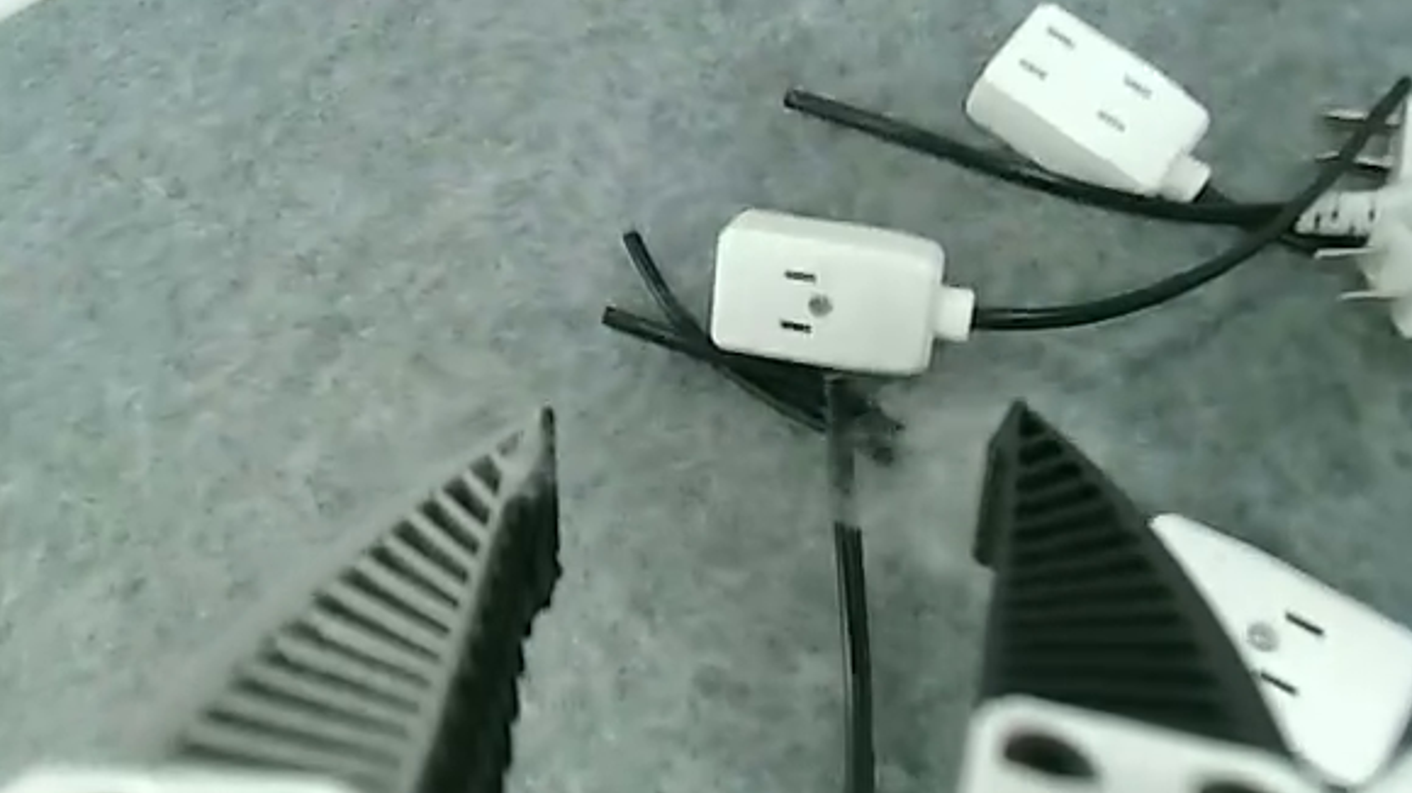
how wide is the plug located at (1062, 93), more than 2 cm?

yes

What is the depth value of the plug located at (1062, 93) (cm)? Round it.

Approximately 26 cm.

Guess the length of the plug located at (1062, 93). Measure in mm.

I make the plug located at (1062, 93) about 57 mm.

